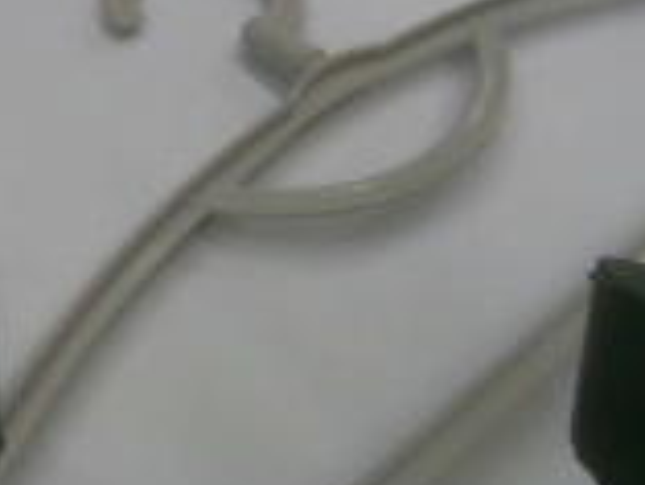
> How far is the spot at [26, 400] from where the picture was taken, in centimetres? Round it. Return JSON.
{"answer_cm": 19}
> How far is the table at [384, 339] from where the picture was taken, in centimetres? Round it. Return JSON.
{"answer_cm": 22}
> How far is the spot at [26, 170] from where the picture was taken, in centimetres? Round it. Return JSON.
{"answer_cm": 24}
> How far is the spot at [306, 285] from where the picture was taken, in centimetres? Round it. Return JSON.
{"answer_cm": 23}
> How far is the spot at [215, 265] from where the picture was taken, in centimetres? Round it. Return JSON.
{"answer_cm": 23}
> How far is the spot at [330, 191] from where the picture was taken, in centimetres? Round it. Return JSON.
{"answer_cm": 24}
